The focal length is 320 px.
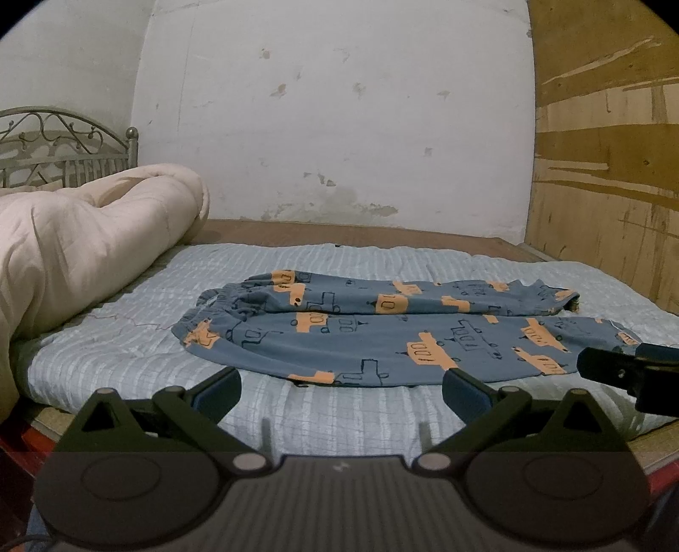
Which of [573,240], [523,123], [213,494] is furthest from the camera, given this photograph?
[523,123]

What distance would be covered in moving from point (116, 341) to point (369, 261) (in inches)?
19.79

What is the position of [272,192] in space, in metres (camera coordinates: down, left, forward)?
(-0.517, 0.360, 1.501)

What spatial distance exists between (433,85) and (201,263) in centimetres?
138.9

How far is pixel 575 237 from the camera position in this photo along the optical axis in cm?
103.0

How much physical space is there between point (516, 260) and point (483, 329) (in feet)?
2.768

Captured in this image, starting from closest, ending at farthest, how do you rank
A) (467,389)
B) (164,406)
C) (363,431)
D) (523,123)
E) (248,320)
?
(164,406) → (467,389) → (363,431) → (248,320) → (523,123)

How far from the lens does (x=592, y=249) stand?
920mm

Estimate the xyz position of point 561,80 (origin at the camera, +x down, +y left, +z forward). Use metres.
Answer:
(-1.010, -1.022, 0.944)

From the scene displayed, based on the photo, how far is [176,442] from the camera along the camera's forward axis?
0.202 ft

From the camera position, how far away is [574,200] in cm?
102.0

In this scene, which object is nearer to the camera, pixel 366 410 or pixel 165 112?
pixel 366 410

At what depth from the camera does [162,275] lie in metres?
0.528

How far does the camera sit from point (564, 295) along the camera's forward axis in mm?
465

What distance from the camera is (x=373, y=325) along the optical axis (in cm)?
36.2

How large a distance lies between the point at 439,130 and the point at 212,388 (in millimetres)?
1585

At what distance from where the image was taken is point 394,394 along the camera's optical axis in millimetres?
229

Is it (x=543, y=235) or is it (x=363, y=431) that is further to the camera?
(x=543, y=235)

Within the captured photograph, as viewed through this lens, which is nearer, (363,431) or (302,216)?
(363,431)

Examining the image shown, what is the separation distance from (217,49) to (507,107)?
62.01 inches

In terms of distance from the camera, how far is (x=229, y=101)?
52.34 inches

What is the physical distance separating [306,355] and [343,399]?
2.49 inches

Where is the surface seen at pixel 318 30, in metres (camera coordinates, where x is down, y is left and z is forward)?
(-1.347, 0.131, 1.179)
